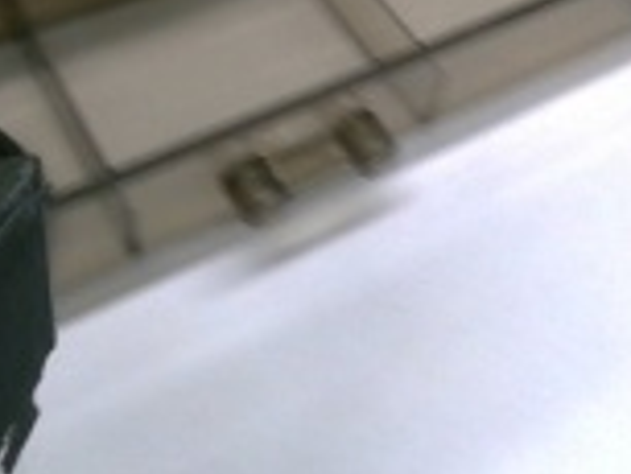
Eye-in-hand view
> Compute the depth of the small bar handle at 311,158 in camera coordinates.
Depth: 180 mm.
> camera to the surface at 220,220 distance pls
Its depth is about 186 mm.
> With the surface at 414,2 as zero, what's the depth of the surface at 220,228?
-39 mm.
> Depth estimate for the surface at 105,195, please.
The camera is 156 mm from the surface at 105,195.
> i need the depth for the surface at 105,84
It's 204 mm away.
